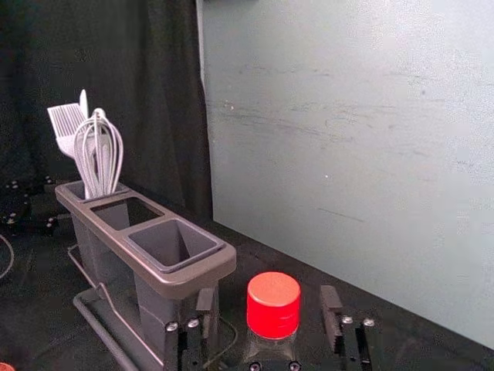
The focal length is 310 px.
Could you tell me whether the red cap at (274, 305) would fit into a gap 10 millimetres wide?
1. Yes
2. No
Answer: 2
